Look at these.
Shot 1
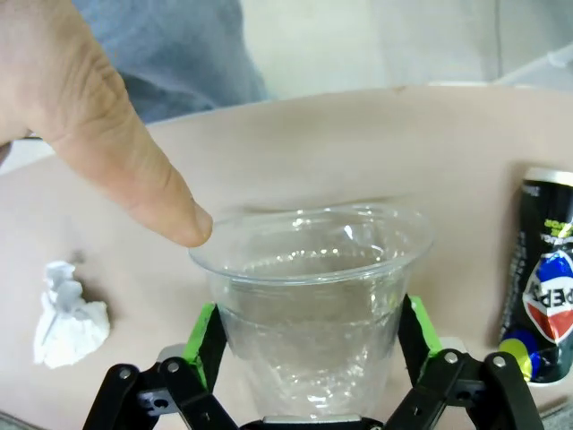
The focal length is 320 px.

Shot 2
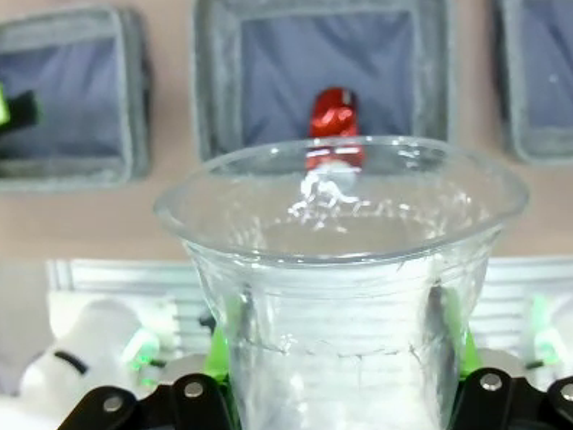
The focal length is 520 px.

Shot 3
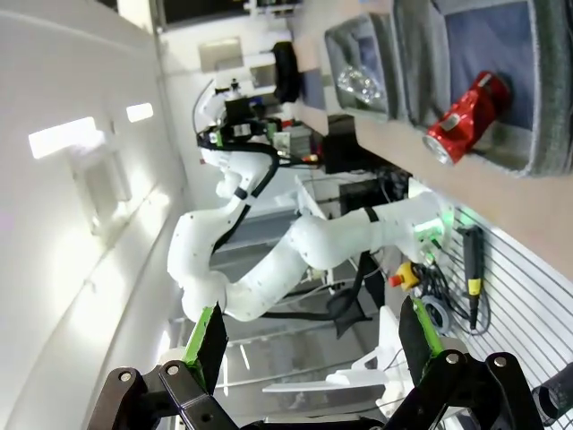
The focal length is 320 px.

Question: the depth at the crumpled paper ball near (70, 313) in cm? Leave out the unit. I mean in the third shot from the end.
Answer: 15.4

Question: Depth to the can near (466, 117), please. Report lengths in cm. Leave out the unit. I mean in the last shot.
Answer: 32.2

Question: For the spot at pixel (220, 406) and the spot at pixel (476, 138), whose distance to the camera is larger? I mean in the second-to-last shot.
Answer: spot at pixel (476, 138)

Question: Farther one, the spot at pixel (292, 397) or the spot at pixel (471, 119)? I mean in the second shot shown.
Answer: spot at pixel (471, 119)

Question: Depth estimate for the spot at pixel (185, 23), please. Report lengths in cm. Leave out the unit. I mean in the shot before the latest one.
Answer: 63.1

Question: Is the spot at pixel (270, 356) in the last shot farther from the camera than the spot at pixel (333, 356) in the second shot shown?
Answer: Yes

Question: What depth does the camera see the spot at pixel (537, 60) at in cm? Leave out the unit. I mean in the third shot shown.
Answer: 19.2

